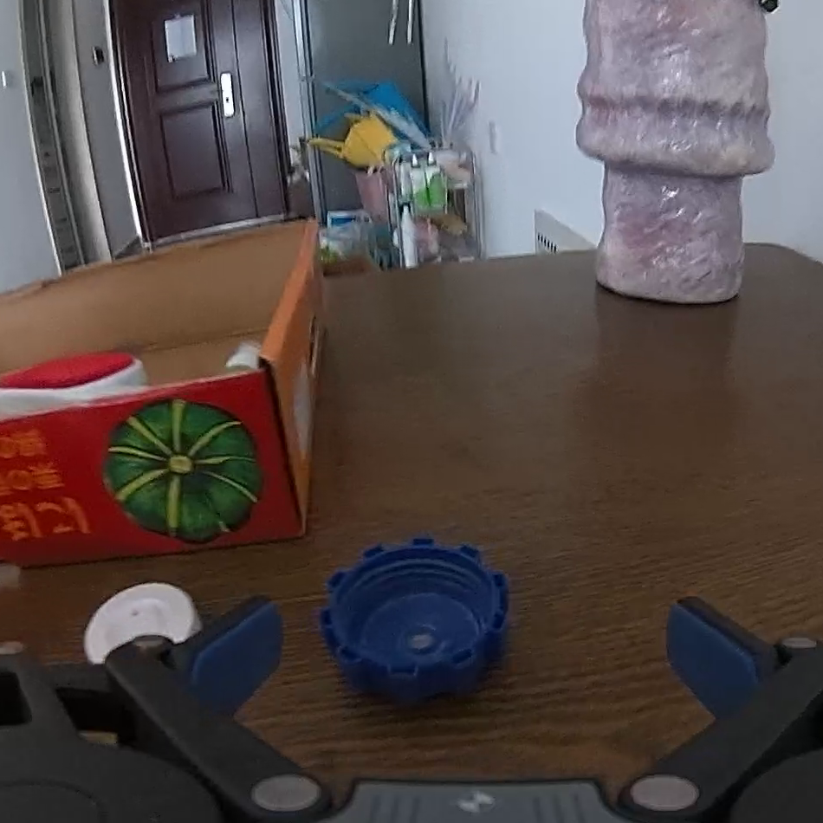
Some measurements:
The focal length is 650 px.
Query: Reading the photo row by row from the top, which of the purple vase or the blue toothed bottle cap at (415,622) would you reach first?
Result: the purple vase
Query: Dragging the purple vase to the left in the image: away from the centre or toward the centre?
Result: toward the centre
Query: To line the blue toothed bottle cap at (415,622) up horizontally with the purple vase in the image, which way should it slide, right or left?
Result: right
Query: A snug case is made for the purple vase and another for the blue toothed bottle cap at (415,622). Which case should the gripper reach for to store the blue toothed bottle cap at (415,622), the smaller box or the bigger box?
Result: the smaller box
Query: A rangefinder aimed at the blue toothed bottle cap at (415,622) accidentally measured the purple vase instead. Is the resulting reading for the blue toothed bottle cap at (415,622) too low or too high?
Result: too high
